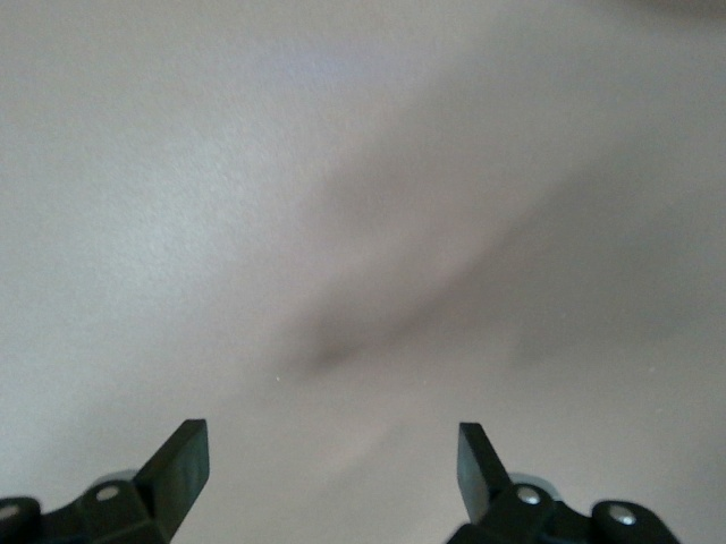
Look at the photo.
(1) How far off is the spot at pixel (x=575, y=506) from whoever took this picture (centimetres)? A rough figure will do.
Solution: 22 centimetres
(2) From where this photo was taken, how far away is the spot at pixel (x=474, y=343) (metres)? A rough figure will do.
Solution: 0.20 metres
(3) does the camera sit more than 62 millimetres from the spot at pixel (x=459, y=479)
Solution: yes
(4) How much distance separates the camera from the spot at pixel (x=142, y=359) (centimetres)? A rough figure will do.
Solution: 21 centimetres
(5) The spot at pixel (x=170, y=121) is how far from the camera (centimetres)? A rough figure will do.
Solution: 18 centimetres
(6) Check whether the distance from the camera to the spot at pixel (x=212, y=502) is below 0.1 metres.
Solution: no
